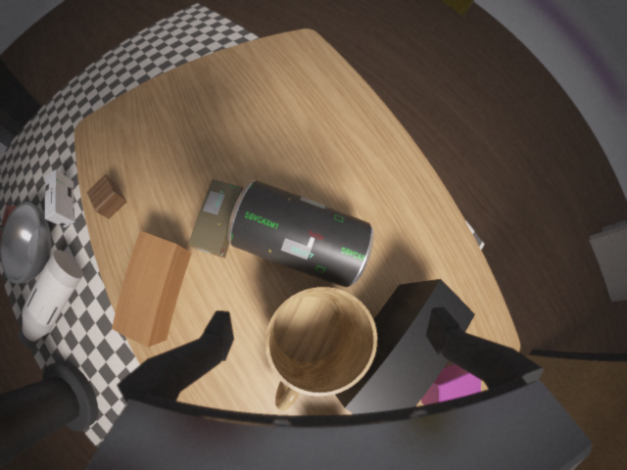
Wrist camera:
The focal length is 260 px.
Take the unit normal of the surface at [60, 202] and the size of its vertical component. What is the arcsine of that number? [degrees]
1
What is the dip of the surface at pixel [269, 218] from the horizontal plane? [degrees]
10
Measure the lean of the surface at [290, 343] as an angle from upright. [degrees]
90
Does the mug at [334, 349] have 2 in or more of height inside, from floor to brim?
yes
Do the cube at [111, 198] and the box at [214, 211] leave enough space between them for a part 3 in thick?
yes
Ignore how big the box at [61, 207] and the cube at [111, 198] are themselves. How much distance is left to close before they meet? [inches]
2
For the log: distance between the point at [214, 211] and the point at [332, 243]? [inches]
5
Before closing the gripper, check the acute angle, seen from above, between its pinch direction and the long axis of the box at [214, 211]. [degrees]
76
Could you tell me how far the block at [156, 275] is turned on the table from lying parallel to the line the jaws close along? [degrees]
75
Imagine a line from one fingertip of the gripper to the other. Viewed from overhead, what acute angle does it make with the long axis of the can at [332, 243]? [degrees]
19
